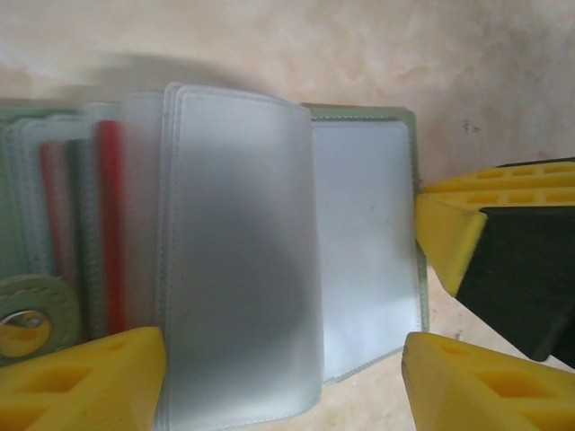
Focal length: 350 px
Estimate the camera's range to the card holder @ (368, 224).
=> Roughly 13.8 centimetres.
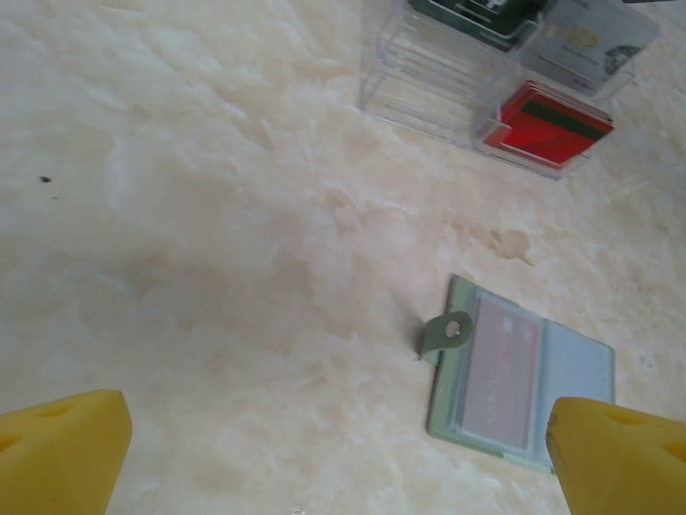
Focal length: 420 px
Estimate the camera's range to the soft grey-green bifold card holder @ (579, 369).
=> Roughly 30.4 centimetres.
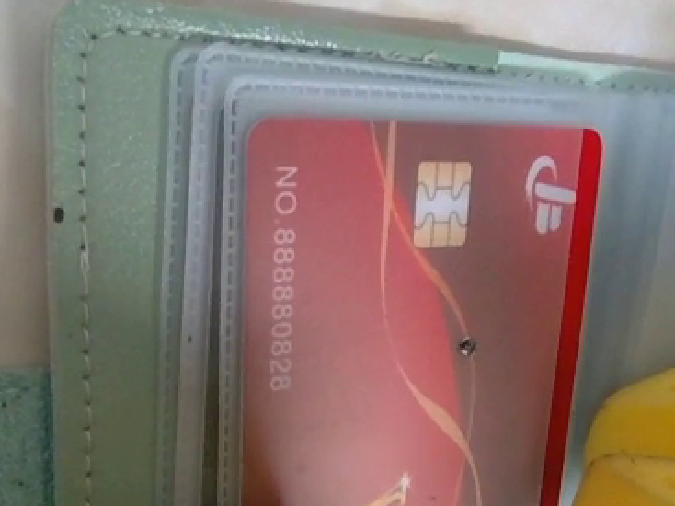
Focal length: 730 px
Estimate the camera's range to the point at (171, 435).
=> Roughly 8.2 centimetres.
